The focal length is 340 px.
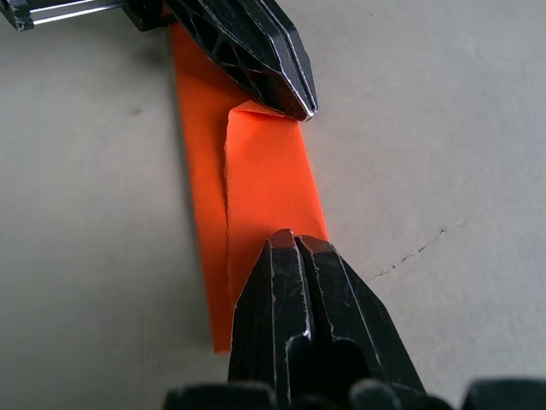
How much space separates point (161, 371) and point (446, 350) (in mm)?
79

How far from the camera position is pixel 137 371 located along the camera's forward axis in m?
0.087

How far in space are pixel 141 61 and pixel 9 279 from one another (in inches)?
3.58

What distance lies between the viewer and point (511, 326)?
0.098 m

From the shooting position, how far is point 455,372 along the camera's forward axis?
3.59 inches

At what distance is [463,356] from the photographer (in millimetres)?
93

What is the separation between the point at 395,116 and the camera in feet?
0.424

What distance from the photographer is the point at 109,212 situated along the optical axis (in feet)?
0.341

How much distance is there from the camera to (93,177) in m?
0.109

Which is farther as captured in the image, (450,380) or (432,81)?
(432,81)

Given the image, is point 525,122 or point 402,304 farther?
point 525,122

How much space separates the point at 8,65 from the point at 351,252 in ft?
0.474

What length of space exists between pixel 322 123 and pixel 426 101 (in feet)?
0.151

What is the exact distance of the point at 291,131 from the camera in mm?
123

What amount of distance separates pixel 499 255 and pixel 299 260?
7.3cm

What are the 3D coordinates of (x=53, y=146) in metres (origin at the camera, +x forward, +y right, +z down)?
(0.112, -0.075, -0.020)

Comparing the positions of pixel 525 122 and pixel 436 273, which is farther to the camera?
pixel 525 122

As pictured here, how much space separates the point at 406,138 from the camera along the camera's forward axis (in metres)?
0.125

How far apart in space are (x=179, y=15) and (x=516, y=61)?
0.146 meters

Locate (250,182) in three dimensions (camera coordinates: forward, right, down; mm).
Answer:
(111, -8, -7)

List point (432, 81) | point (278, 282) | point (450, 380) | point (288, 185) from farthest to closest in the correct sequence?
point (432, 81)
point (288, 185)
point (450, 380)
point (278, 282)

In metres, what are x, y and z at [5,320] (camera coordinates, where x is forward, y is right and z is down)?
(0.089, -0.072, 0.031)

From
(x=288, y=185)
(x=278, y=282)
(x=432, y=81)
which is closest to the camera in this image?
(x=278, y=282)
